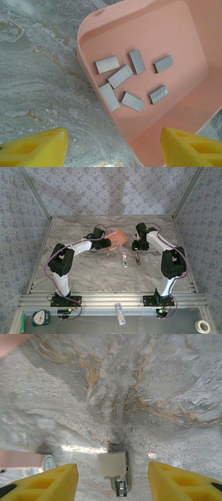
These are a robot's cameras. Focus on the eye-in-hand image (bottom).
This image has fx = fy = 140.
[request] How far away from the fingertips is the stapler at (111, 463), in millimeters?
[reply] 5 millimeters
